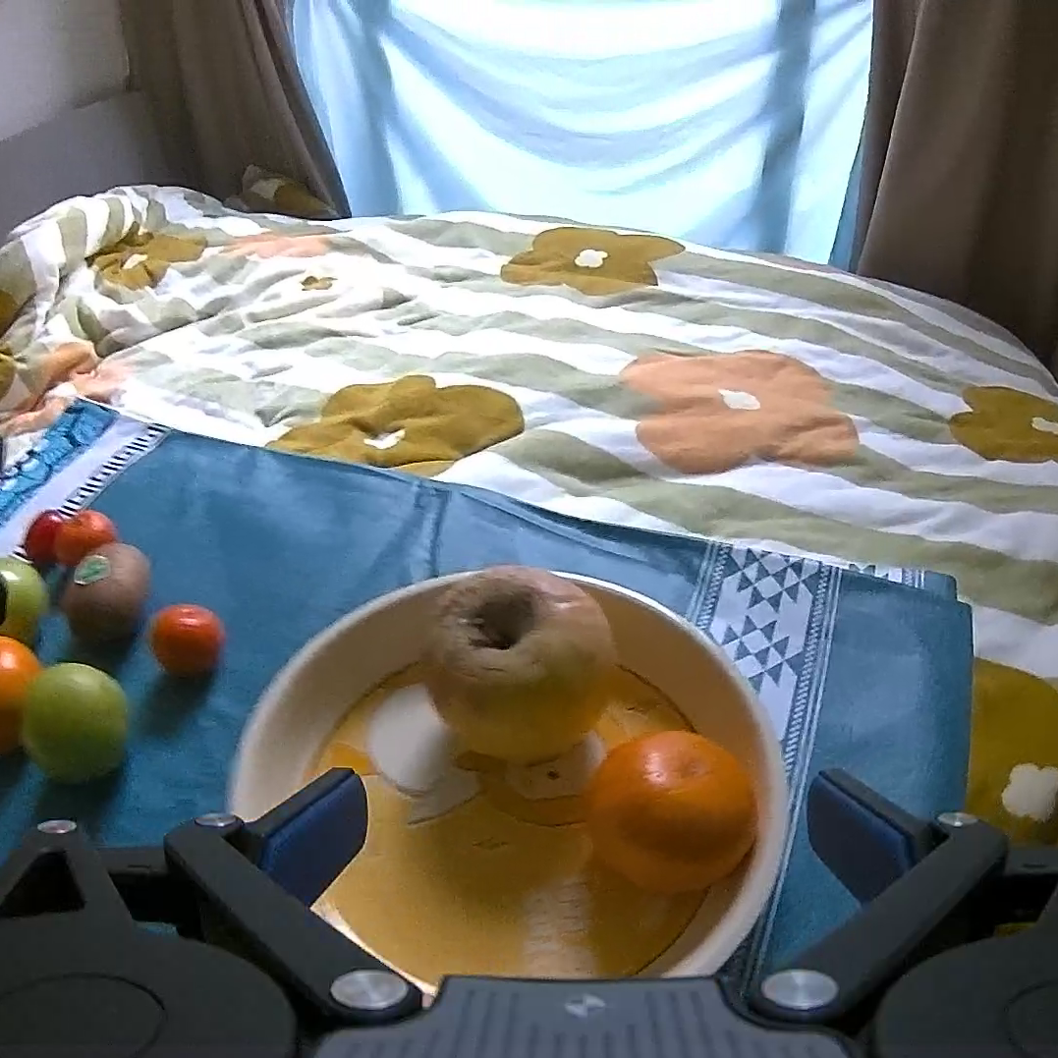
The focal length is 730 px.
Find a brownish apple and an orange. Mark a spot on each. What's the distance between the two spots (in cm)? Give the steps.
Brownish apple: pixel (519, 654), depth ≈ 25.2 cm
Orange: pixel (676, 811), depth ≈ 22.9 cm
Gap in the image plane ≈ 7.2 cm
Depth gap = 25.2 - 22.9 = 2.3 cm
Total distance = √(gap in the image plane² + depth gap²) = √(7.2² + 2.3²) = 7.6 cm
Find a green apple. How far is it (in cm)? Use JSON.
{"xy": [77, 720], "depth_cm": 25.4}
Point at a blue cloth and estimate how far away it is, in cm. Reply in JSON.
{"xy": [337, 551], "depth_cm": 38.2}
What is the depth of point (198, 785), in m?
0.28
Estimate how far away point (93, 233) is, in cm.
97.3
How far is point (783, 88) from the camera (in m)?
1.17
